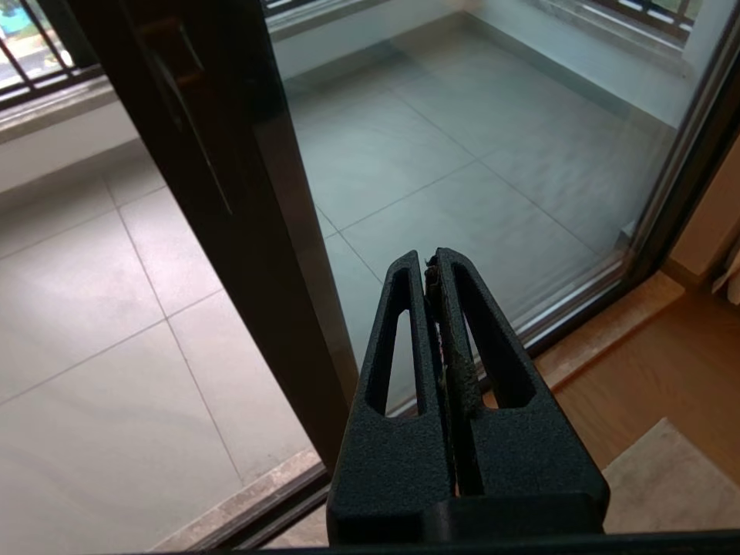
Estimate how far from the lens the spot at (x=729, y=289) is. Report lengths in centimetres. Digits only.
127.5
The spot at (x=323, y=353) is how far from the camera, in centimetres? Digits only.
68.0
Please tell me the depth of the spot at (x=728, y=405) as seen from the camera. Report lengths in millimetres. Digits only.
1155
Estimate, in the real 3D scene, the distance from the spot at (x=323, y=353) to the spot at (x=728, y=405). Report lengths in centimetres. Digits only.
106.6
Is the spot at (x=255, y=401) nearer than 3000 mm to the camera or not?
Yes.
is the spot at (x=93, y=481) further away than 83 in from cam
No.
